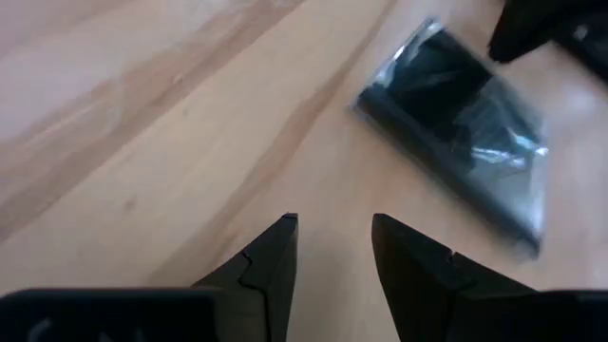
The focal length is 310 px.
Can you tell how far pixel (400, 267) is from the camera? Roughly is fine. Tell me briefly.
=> Estimated at 8 cm.
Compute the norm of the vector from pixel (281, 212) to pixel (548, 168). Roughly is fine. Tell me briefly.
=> 18 cm
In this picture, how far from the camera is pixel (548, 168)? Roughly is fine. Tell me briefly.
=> 19 cm.
